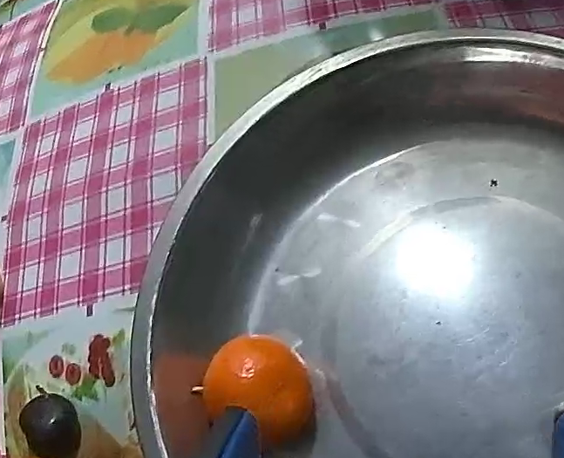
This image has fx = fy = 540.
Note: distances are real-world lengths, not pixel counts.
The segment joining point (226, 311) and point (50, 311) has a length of 9.3 cm.
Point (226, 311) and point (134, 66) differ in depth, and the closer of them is point (226, 311).
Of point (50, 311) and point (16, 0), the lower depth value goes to point (50, 311).
